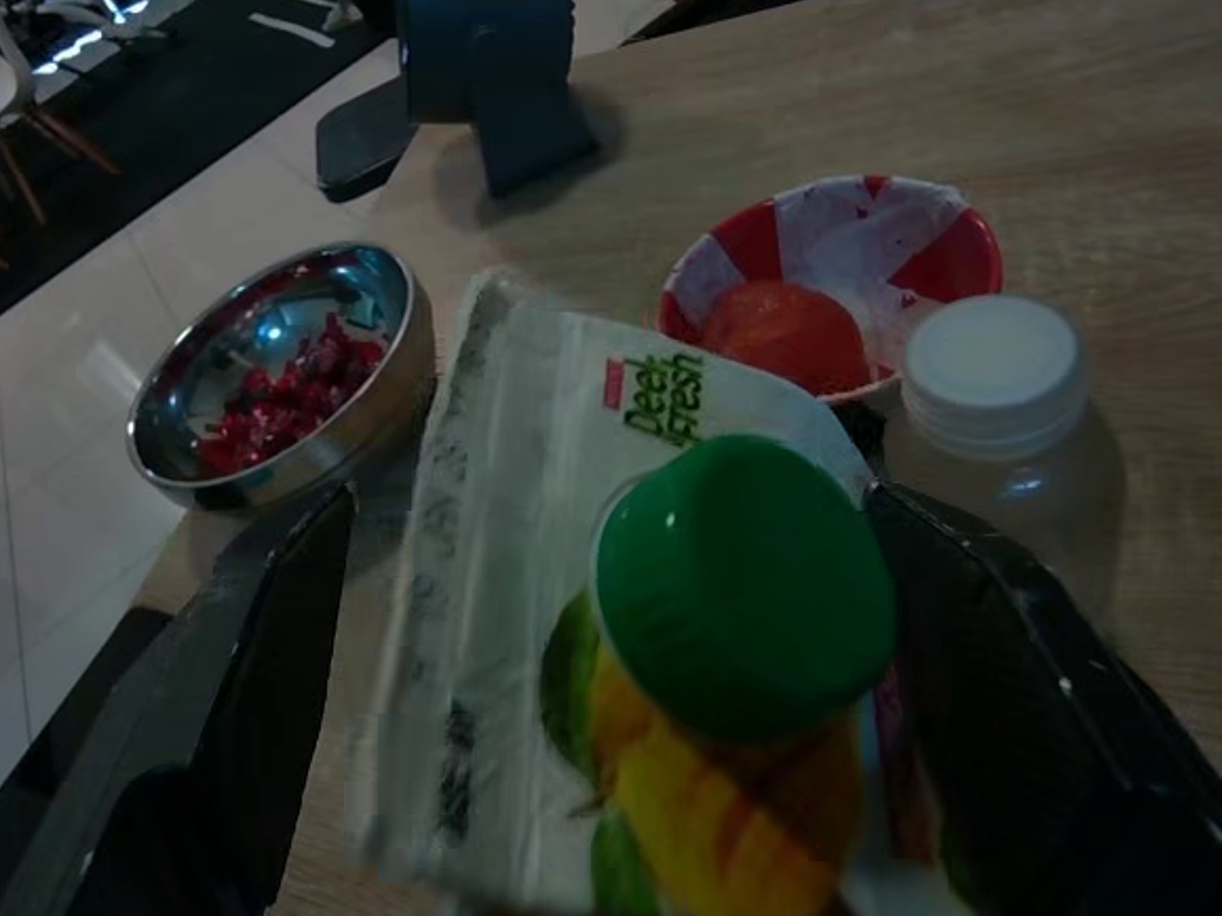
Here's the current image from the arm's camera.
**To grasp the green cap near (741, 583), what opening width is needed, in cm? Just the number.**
2.9

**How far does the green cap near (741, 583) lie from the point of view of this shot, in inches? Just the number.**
3.2

